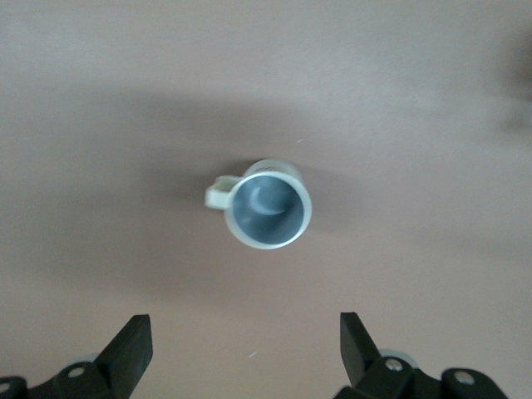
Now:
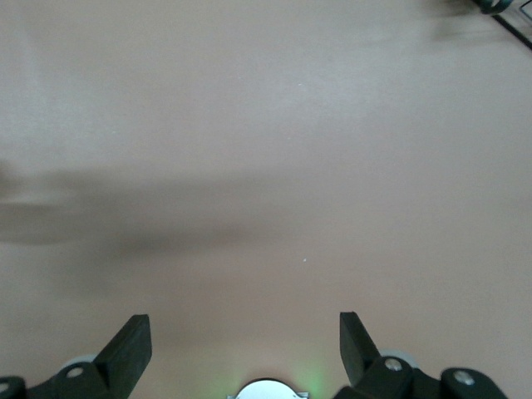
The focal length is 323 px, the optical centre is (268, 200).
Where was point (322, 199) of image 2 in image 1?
[292, 289]
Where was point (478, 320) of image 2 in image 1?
out of view
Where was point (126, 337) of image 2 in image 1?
on the gripper
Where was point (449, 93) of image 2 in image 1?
[497, 203]
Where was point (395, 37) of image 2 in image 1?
[450, 111]
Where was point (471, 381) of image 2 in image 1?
on the gripper
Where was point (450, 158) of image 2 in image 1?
[469, 281]
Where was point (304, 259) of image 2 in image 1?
[252, 350]
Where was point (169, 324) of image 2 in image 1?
hidden
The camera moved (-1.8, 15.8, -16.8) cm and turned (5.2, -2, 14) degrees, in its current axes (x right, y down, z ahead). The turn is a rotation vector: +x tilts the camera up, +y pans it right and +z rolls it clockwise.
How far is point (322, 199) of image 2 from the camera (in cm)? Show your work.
Same point in image 1: (292, 289)
Lens distortion: small
With the camera's turn undone = (292, 289) rotated by (-5.2, 2, -14) degrees = (329, 311)
Shift in y = 311 − 199 = 112 px
Pixels from centre = 311 − 200 = 111 px
Depth = (focal length × move down − pixels from centre × move ahead) ÷ shift = (323 × 15.8 − 111 × (-16.8)) ÷ 112 = (5103.4 − (-1864.8)) ÷ 112 = 6968.2 ÷ 112 = 62.2 cm
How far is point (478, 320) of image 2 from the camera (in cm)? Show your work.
Same point in image 1: out of view, so can't triangulate
Estimated depth ≈ 67.2 cm
